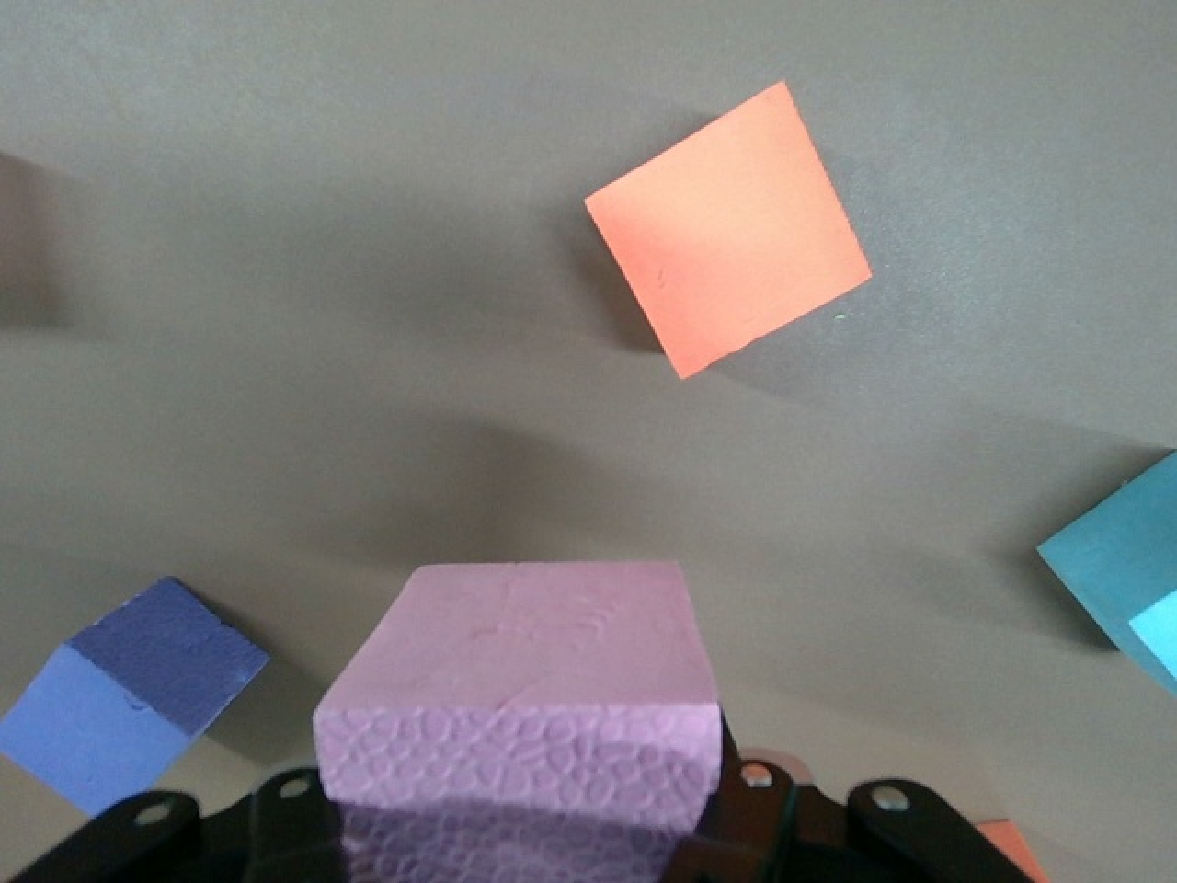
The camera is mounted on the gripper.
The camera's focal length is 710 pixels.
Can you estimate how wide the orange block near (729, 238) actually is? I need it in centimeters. The orange block near (729, 238) has a width of 6.0 centimeters.
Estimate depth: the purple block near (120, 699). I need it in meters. The purple block near (120, 699) appears at a camera distance of 0.260 meters.
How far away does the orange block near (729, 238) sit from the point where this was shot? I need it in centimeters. Seen from the camera, the orange block near (729, 238) lies at a depth of 19.8 centimeters.
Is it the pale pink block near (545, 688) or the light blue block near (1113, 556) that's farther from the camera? Comparing how far the pale pink block near (545, 688) and the light blue block near (1113, 556) are from the camera, the farther is the light blue block.
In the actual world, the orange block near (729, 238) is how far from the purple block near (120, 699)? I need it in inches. The segment joining the orange block near (729, 238) and the purple block near (120, 699) has a length of 10.5 inches.
